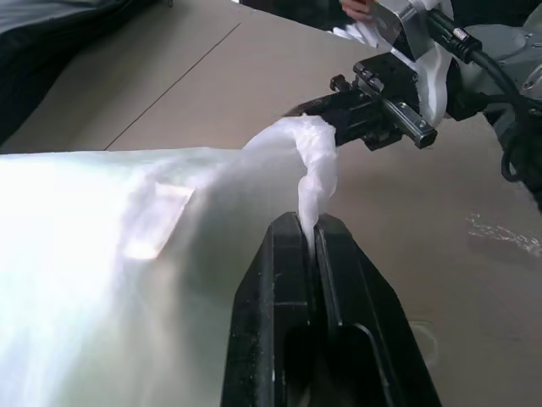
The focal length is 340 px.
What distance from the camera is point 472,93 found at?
8.69 inches

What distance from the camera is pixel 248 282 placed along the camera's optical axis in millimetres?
68

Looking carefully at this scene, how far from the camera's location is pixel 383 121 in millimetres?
218

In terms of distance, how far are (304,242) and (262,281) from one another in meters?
0.015

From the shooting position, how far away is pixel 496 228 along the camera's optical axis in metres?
0.276

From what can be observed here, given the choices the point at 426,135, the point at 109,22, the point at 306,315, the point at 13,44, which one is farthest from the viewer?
the point at 109,22

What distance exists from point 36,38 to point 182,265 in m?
0.326

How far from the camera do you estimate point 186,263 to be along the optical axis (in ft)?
0.308

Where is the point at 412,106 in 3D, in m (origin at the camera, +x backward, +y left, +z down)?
(-0.213, -0.091, -0.063)

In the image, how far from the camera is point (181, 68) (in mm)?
368

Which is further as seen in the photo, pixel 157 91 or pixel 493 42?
pixel 157 91

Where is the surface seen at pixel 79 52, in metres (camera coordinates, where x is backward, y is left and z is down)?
(-0.354, 0.206, -0.164)

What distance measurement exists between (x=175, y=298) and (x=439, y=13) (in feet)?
0.626

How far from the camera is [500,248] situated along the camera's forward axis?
261 mm

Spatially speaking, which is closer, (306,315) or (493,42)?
(306,315)

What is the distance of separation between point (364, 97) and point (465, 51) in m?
0.060

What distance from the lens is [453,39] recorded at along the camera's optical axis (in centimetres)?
17.2

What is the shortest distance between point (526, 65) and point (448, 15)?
8.8 centimetres

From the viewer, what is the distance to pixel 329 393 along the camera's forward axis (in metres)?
0.062

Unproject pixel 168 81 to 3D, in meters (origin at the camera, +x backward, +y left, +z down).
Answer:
(-0.347, 0.106, -0.128)

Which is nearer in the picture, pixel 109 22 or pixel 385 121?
pixel 385 121

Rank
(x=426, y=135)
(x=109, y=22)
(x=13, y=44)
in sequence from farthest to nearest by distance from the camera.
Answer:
(x=109, y=22)
(x=13, y=44)
(x=426, y=135)

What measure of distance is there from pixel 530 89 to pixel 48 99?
39.2 centimetres
